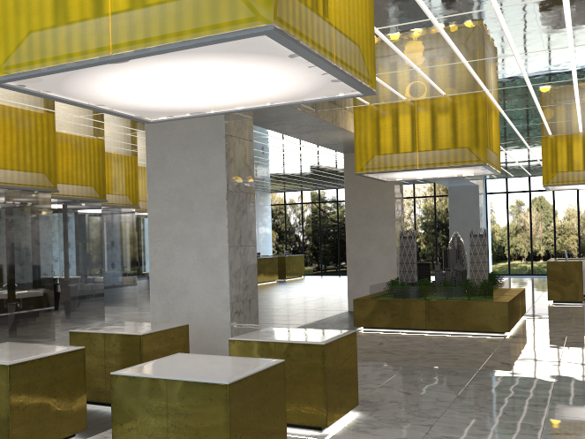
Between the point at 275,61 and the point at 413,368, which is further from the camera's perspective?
the point at 413,368

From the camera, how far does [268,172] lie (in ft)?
128

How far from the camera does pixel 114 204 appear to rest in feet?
89.5

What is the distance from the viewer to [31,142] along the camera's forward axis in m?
17.8

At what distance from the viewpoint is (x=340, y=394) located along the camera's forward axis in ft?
34.0

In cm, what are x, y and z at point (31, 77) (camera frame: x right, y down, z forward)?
(-251, -142, 711)

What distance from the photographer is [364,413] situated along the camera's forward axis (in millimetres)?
11094

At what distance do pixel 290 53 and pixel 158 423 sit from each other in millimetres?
3702

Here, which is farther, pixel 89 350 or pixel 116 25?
pixel 89 350

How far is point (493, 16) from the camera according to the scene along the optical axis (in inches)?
524

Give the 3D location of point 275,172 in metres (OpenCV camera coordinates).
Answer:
(-0.89, -2.36, 39.29)

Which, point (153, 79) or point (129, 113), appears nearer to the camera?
point (153, 79)

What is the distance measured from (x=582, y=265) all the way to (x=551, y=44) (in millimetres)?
18816

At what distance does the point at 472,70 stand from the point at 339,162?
1837 cm

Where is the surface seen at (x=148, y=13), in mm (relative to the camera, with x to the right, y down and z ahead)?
(-1236, -1816, 6610)

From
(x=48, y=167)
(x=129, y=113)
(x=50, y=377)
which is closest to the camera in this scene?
(x=50, y=377)

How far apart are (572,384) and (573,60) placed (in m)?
7.06

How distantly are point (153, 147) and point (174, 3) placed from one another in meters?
7.72

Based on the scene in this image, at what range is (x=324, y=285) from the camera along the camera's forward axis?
4207 cm

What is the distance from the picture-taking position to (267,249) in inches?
2131

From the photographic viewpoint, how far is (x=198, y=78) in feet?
25.9

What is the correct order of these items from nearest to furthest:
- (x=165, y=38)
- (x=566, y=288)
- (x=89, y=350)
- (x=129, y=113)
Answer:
(x=165, y=38), (x=129, y=113), (x=89, y=350), (x=566, y=288)

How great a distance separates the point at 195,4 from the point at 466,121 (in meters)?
14.6
